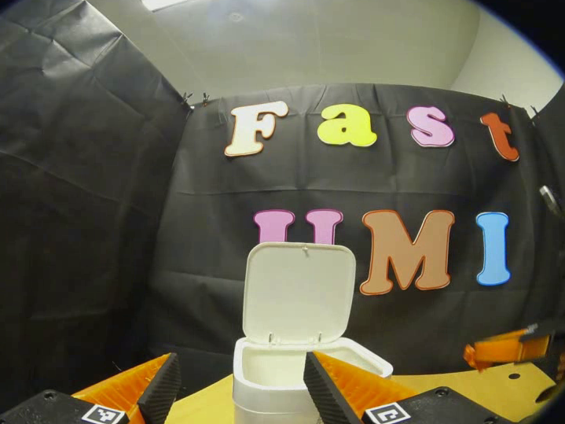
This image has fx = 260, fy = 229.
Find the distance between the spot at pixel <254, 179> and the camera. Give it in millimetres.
around 905 mm

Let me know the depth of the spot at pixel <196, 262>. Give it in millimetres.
around 855 mm

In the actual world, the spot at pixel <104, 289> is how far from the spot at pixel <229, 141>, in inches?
around 31.1 in

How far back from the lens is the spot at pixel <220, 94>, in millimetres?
around 1152 mm

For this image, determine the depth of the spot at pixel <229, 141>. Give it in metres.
around 0.990 m

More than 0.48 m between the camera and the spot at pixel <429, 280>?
yes

